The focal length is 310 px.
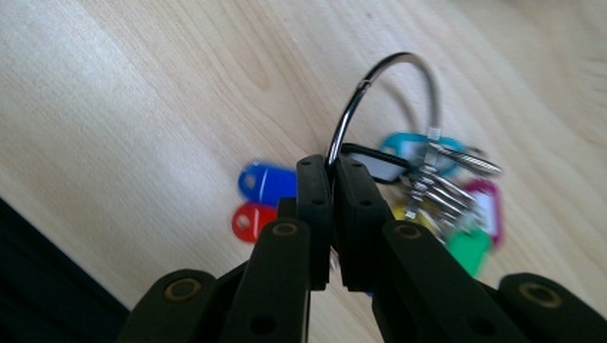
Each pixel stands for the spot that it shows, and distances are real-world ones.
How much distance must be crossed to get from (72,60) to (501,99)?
21.2cm

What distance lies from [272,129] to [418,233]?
98 millimetres

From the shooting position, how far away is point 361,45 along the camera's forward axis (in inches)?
5.93

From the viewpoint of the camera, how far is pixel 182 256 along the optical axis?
165 millimetres

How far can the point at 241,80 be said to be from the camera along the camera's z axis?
5.82 inches

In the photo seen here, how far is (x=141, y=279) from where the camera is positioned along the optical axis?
0.541 ft

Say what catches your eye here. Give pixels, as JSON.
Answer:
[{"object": "large metal key ring", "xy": [372, 92]}]

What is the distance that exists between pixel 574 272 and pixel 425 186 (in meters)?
0.13

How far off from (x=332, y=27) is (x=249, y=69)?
4.4 centimetres

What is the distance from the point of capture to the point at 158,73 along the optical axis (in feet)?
0.47

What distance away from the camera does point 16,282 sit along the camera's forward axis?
0.521 ft

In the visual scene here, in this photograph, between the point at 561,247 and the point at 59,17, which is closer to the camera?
the point at 59,17

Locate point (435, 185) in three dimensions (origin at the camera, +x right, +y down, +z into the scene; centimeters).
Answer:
(6.8, 0.6, 15.8)

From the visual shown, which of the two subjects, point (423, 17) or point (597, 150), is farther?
point (597, 150)

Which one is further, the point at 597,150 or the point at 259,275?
the point at 597,150

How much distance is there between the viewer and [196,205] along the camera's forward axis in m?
0.16

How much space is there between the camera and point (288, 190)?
16.0 cm

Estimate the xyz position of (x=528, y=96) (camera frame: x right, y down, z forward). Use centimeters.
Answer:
(12.3, -4.1, 16.7)
